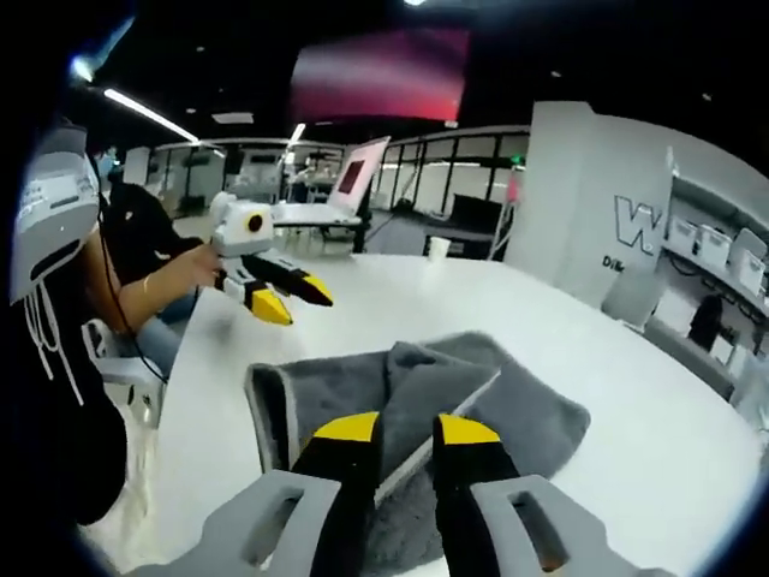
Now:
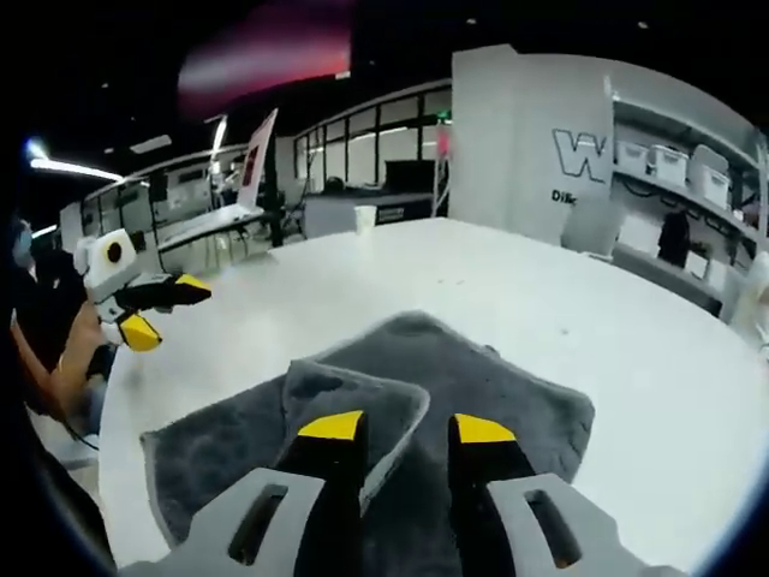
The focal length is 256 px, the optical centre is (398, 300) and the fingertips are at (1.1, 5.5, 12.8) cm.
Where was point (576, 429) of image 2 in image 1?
[576, 431]
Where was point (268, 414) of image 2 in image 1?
[373, 374]
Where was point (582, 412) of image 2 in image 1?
[582, 419]
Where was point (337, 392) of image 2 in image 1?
[435, 366]
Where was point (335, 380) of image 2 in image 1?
[431, 359]
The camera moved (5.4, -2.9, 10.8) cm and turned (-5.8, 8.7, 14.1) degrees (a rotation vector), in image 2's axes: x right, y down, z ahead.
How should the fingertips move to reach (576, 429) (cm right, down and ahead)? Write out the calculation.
Same point in image 1: (576, 431)
Lens distortion: too large to triangulate
Depth by eye ≈ 15.0 cm
Right of the camera ≈ 14.4 cm
Down from the camera ≈ 10.5 cm
From the fingertips = (right, down, depth) - fingertips = (14.4, 10.5, 15.0) - (1.1, 5.5, 12.8) = (13.3, 5.0, 2.2) cm
Between the fingers? no
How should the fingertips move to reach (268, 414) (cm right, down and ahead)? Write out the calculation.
Same point in image 1: (373, 374)
Lens distortion: too large to triangulate
Depth by eye ≈ 17.9 cm
Right of the camera ≈ -10.9 cm
Down from the camera ≈ 9.6 cm
From the fingertips = (right, down, depth) - fingertips = (-10.9, 9.6, 17.9) - (1.1, 5.5, 12.8) = (-12.0, 4.1, 5.1) cm
Between the fingers? no
